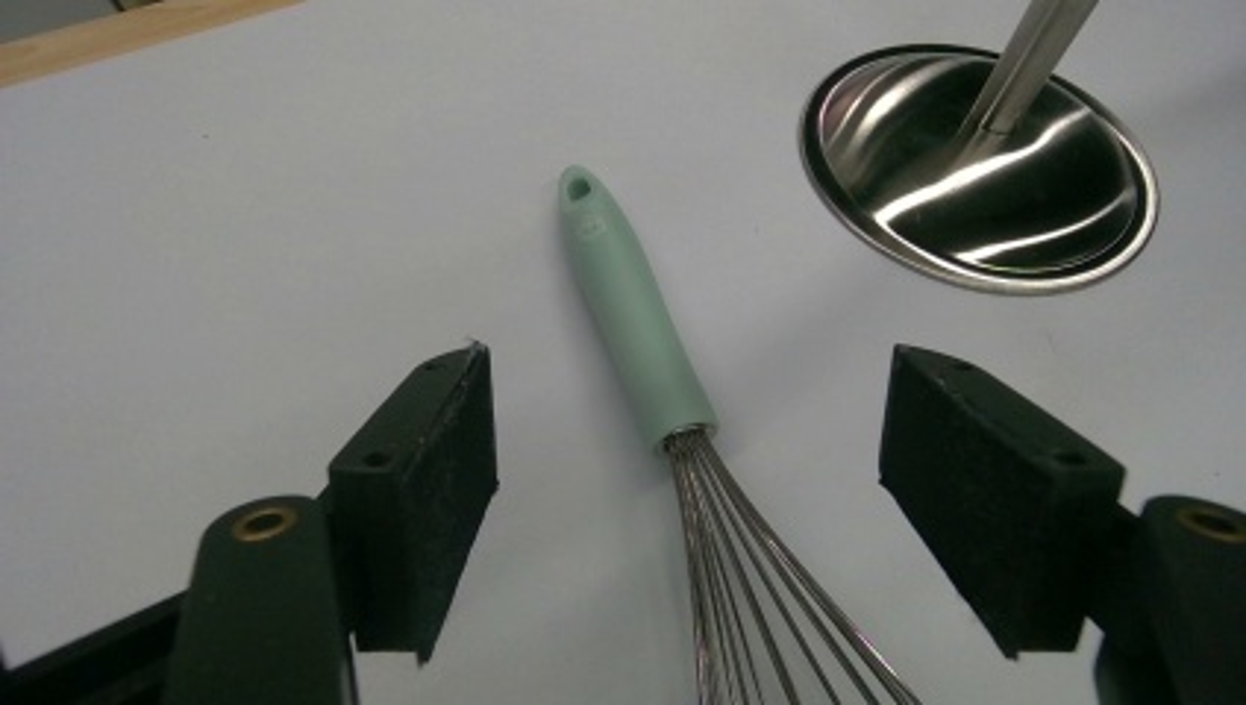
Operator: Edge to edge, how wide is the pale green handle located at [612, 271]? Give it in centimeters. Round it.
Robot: 2 cm
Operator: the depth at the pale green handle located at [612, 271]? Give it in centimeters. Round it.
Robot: 22 cm
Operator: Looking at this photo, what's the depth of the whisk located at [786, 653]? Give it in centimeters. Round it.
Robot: 18 cm
